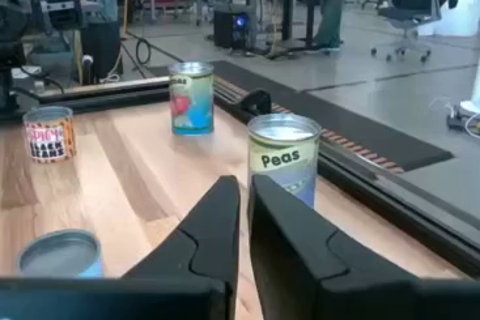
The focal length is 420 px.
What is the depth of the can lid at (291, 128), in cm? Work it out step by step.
Actual size ≈ 6.6 cm
Endpoints: (249, 128), (319, 128)
Size in the image = 319 − 249 = 70 px
Distance from the camera = focal length × actual size ÷ size in the image = 420 × 6.6 ÷ 70 = 39.6 cm
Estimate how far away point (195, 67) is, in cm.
63.0
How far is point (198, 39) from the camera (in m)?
5.192
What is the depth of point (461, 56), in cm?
450.3
